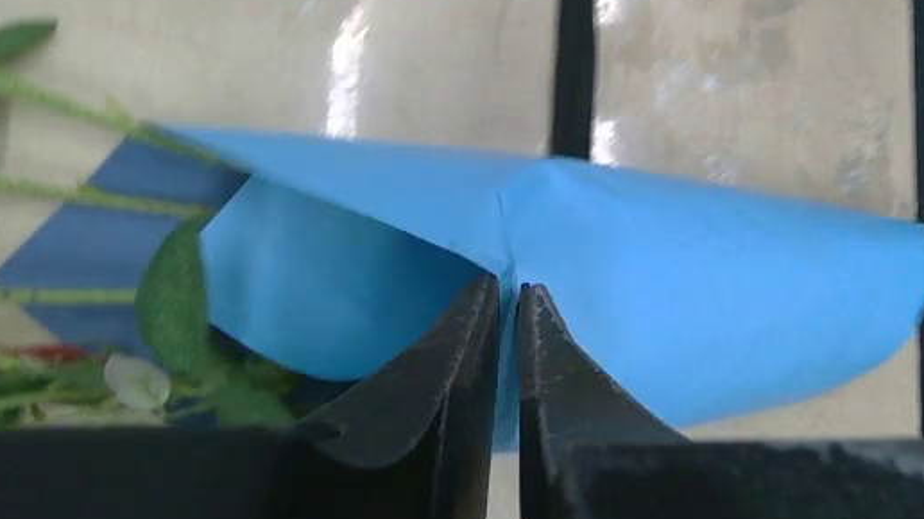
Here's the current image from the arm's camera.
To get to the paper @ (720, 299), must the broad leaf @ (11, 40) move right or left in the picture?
right
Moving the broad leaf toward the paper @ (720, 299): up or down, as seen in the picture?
down
